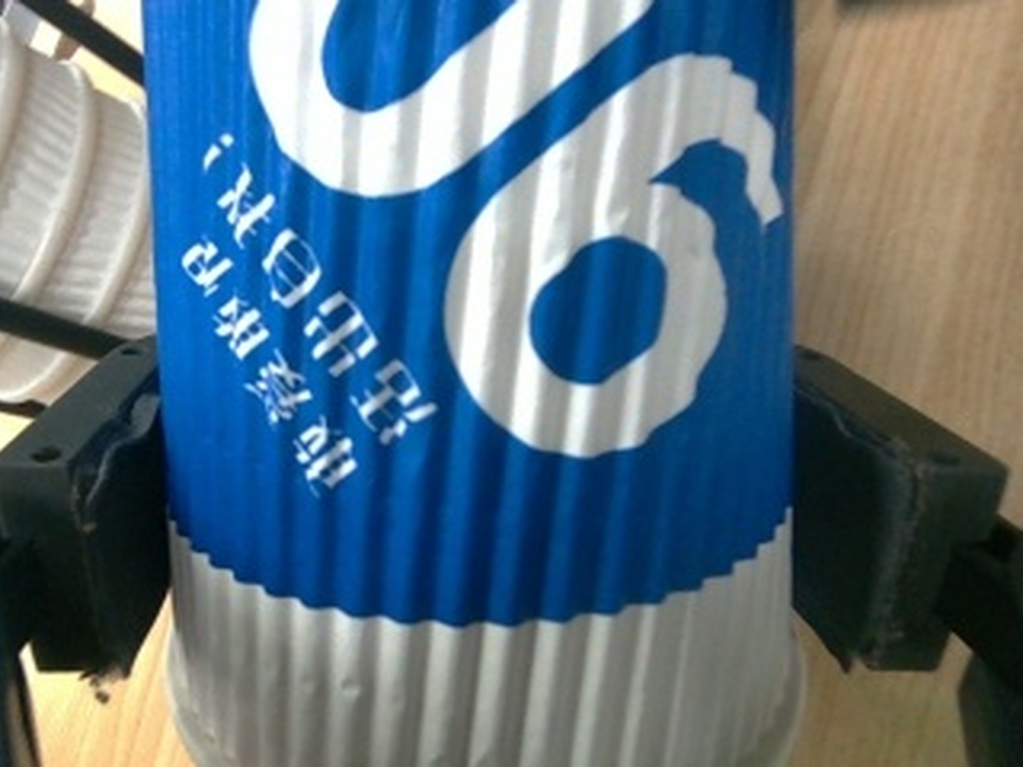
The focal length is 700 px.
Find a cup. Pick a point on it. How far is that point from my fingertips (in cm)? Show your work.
Where the fingertips would meet: at (449, 354), depth ≈ 10.8 cm
Cup: at (468, 397), depth ≈ 4.9 cm
Ahead = object depth - fingertip depth = 4.9 - 10.8 = -5.9 cm
Right of the fingertips ≈ -0.1 cm
Down from the fingertips ≈ 0.6 cm
Distance = sqrt(ahead^2 + right^2 + down^2) = sqrt((-5.9)^2 + (-0.1)^2 + 0.6^2) = 5.9 cm
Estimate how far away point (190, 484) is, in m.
0.063
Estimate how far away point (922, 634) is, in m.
0.066
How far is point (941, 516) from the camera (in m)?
0.061
